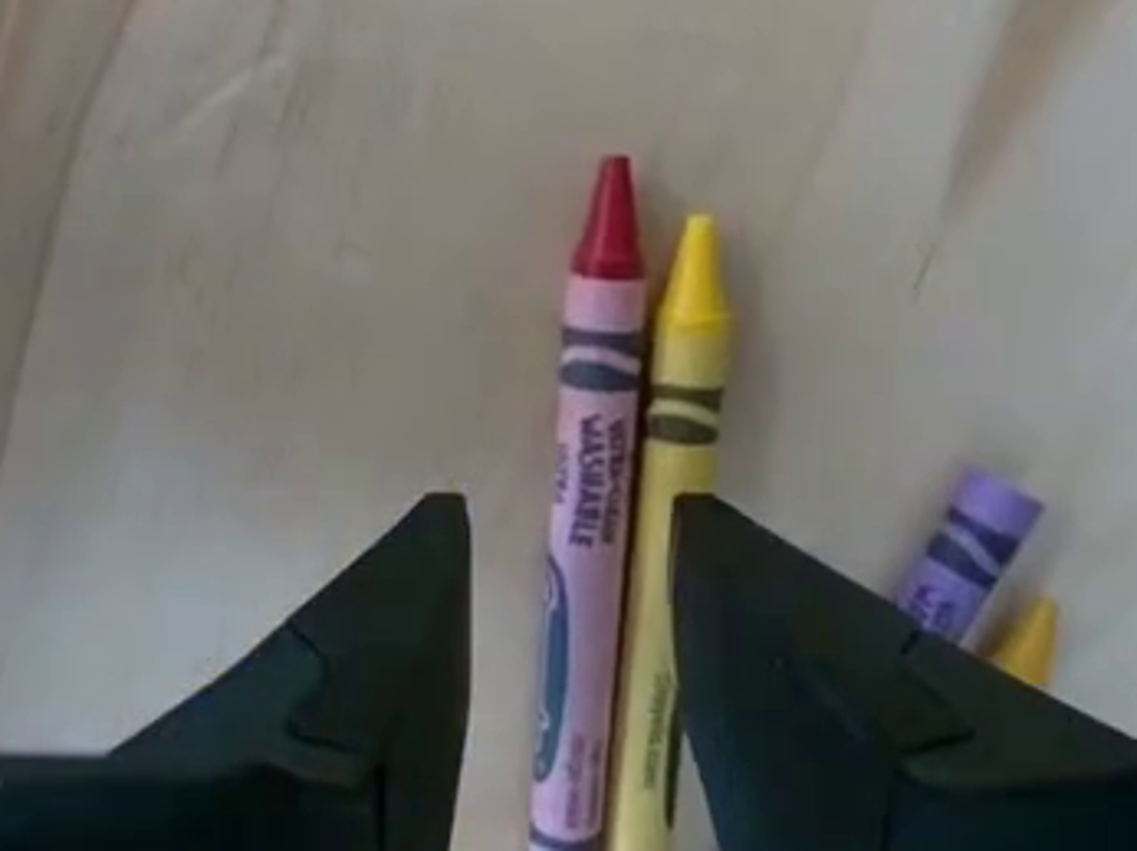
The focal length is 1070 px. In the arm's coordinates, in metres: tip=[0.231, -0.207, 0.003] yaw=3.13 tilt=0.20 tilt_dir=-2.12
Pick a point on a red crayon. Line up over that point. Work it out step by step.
Red crayon: at (593, 425)
Where the gripper would land: (571, 530)
Gap right in the image ≈ 0.002 m
Gap up in the image ≈ 0.012 m
Image right, in the arm's axes = (cos(yaw), sin(yaw)) = (cos(3.13), sin(3.13)) = (-1.000, 0.012)
Image up, in the arm's axes = (-sin(yaw), cos(yaw)) = (-0.012, -1.000)
Move = gap right * image right + gap up * image up = 0.002 * (-1.000, 0.012) + 0.012 * (-0.012, -1.000) = (-0.002, -0.012) m
Goal = tip + move = (0.231, -0.207) + (-0.002, -0.012) = (0.229, -0.219) m
Distance to move = sqrt((-0.002)^2 + (-0.012)^2) = 0.012 m
Lined up to begin with (within 0.02 m)? 0.012 < 0.02, so yes
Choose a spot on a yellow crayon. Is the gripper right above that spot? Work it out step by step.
Yellow crayon: at (672, 458)
Where the gripper would land: (571, 530)
Gap right in the image ≈ 0.011 m
Gap up in the image ≈ 0.008 m
Image right, in the arm's axes = (cos(yaw), sin(yaw)) = (cos(3.13), sin(3.13)) = (-1.000, 0.012)
Image up, in the arm's axes = (-sin(yaw), cos(yaw)) = (-0.012, -1.000)
Move = gap right * image right + gap up * image up = 0.011 * (-1.000, 0.012) + 0.008 * (-0.012, -1.000) = (-0.011, -0.008) m
Goal = tip + move = (0.231, -0.207) + (-0.011, -0.008) = (0.220, -0.215) m
Distance to move = sqrt((-0.011)^2 + (-0.008)^2) = 0.014 m
Lined up (within 0.02 m)? 0.014 < 0.02, so yes
